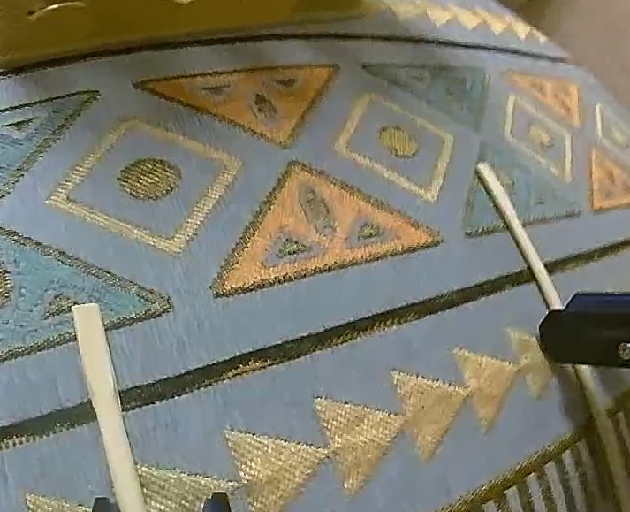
The depth at the surface at (x=616, y=299) is 0.170 meters.
From the surface at (x=350, y=301) to the surface at (x=6, y=375) it is 0.103 meters.
The image puts the surface at (x=350, y=301) at a depth of 0.169 meters.
Relative to the camera, the surface at (x=486, y=171) sits at a depth of 0.229 meters.
